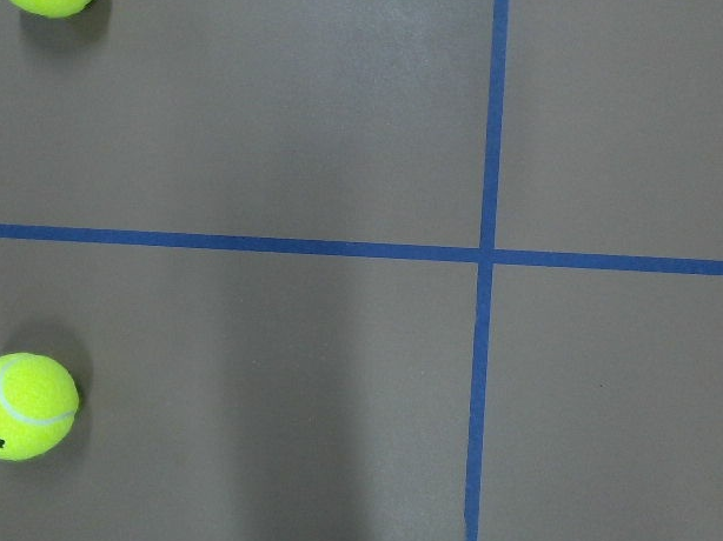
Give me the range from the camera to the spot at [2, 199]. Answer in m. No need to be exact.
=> 0.39 m
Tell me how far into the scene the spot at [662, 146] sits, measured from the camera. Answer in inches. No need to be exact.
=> 15 in
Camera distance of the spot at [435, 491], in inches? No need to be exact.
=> 15 in
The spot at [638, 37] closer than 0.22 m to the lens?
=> No
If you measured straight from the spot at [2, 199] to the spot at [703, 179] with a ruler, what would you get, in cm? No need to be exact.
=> 50 cm
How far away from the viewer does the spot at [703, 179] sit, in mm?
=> 368 mm
